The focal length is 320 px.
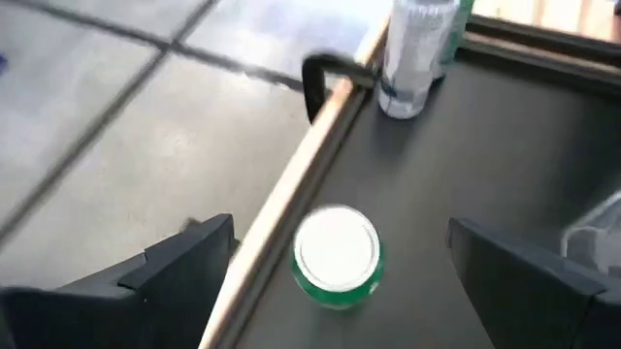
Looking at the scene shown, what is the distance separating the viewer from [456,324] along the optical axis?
284 mm

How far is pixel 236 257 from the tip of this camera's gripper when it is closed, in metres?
0.22

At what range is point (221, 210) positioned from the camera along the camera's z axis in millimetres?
1196

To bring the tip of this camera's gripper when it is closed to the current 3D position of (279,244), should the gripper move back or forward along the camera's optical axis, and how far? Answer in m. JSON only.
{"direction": "forward", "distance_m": 0.210}

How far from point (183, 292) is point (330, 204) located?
273mm

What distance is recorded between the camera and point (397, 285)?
30.2 cm

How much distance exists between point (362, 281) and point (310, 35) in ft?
5.22

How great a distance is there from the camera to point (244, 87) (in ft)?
4.81

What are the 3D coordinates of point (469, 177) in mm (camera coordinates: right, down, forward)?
(172, 0, 346)

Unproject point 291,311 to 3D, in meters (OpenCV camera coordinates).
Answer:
(-0.021, 0.127, 0.297)

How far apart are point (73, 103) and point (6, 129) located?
31.9cm

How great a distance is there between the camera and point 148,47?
1664 millimetres

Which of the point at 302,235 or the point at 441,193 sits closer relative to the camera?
the point at 302,235

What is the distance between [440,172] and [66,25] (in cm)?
231.9

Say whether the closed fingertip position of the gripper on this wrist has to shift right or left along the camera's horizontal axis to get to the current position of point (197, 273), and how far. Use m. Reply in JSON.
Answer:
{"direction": "left", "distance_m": 0.040}

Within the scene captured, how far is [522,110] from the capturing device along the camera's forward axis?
1.251 feet

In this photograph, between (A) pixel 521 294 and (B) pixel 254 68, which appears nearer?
(A) pixel 521 294

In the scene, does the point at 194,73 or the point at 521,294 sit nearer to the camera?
the point at 521,294

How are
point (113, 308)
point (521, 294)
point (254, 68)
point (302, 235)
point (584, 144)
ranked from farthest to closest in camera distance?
1. point (254, 68)
2. point (584, 144)
3. point (302, 235)
4. point (521, 294)
5. point (113, 308)

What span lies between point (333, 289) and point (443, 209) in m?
0.19

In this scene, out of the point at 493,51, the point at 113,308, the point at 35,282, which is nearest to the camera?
the point at 113,308

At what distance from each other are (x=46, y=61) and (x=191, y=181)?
1224mm

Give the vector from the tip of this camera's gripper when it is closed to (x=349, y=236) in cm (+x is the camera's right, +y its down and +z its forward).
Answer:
(1.3, 1.9, 9.4)

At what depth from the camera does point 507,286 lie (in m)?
0.08

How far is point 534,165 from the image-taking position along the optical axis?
0.35 metres

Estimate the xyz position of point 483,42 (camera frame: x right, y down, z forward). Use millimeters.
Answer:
(234, -186, 427)

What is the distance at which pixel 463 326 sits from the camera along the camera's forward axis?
0.927 ft
